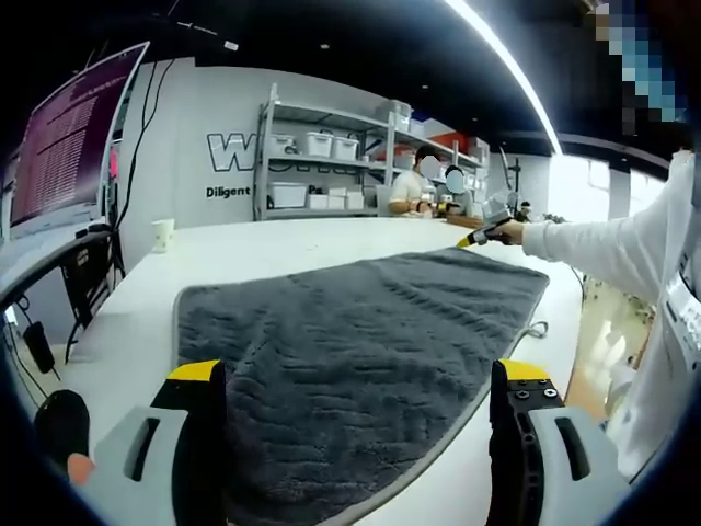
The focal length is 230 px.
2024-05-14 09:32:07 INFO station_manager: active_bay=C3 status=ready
Query: What's the camera's distance to pixel (335,115)? (Unit: inches)
Result: Around 88.0 inches.
Query: How far into the scene is pixel (312,243), counting from the camera? (Unit: inches)
Result: Around 25.1 inches.
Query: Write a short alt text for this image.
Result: A dark grey cloth lies spread on a white table in front of a robot gripper, with shelves and people in the background.
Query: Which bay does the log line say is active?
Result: The active bay is C3.
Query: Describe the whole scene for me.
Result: A fluffy grey cloth is spread across a large white table, with yellow-tipped gripper jaws in the foreground and an arm reaching in from the right with another yellow-tipped tool. Behind the table are metal shelves holding pale bins, a wall with lettering on it, and people whose faces are covered. A big screen stands on the left, and a strip light runs along the dark ceiling.
Query: When you look at this photo, can you tell me which of the two, the paper cup at (162,233) or the dark grey towel at (362,329), is positioned farther away from the camera that took it?
Result: The paper cup.
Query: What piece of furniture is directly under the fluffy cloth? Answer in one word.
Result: Table
